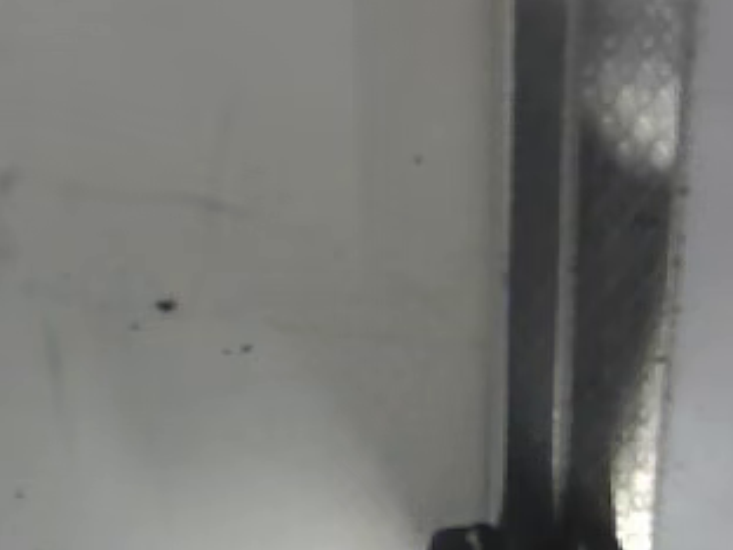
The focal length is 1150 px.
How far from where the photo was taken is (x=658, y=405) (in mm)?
121

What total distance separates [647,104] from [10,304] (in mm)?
68

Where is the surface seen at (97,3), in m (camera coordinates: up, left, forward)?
(0.025, 0.025, 0.113)

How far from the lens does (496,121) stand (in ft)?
0.38

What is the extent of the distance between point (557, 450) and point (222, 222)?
43 mm

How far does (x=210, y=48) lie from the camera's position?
0.378ft

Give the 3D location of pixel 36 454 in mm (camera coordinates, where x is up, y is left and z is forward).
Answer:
(-20, 35, 130)

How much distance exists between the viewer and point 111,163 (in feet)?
0.39

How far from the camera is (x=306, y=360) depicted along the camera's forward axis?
12.5cm

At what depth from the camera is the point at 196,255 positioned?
0.12 metres

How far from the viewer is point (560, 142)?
113 mm

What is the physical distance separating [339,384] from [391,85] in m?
0.03

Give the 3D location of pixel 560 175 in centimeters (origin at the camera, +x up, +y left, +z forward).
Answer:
(1.0, -1.9, 11.4)

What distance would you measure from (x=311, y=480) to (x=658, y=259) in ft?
0.15

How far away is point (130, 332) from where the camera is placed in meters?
0.13

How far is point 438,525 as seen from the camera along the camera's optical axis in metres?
0.13

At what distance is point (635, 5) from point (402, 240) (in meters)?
0.03
